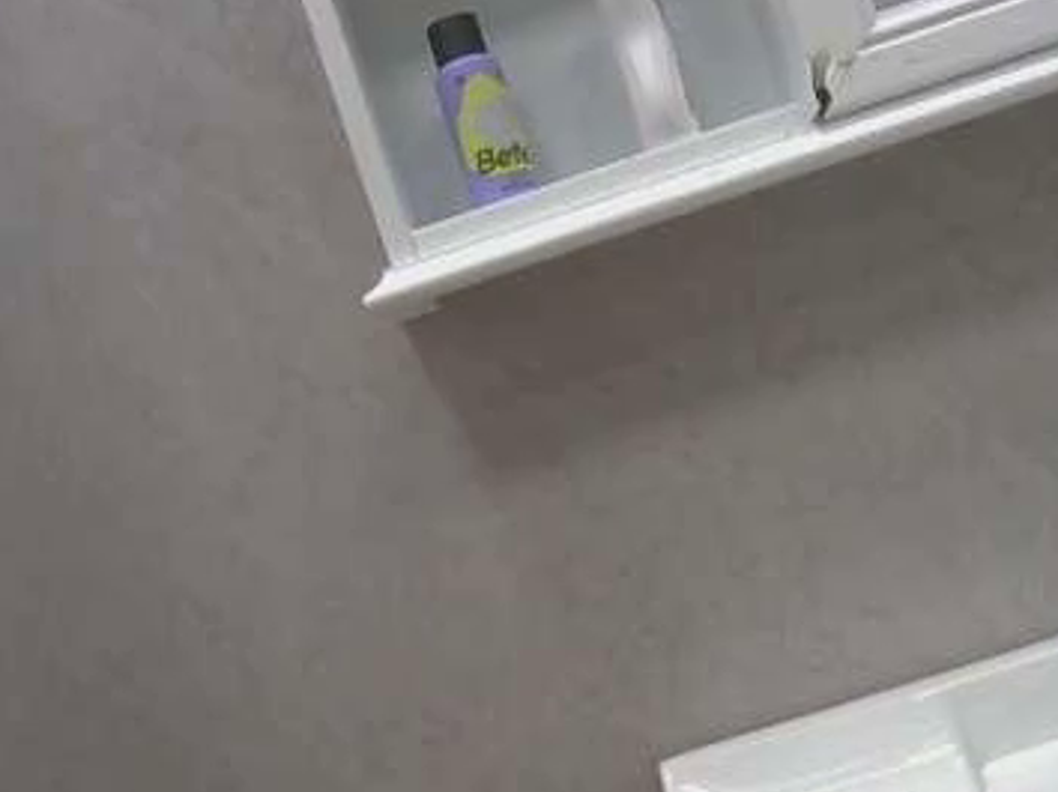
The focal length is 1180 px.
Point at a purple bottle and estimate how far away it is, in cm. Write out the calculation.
Location: (476, 97)
Edges: (455, 17), (509, 194)
Size in pixels = √((509 - 455)² + (194 - 17)²) = 185 px
Actual size ≈ 8.4 cm
Distance from the camera = focal length · actual size / size in pixels = 1180 · 8.4 / 185 = 53.6 cm
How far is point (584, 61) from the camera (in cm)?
58.2
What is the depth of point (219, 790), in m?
0.641
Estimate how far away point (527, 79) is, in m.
0.583
